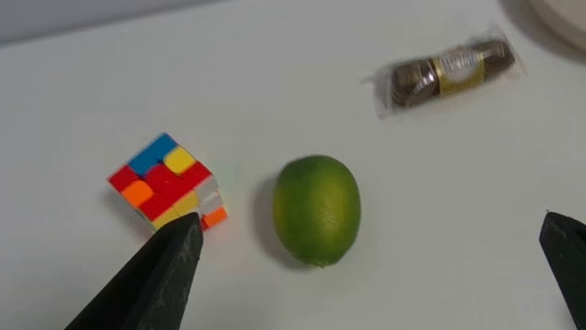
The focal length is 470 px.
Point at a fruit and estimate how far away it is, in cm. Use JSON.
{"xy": [316, 194], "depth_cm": 31.9}
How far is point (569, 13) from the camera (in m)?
0.46
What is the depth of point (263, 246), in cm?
37.5
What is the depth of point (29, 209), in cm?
40.1
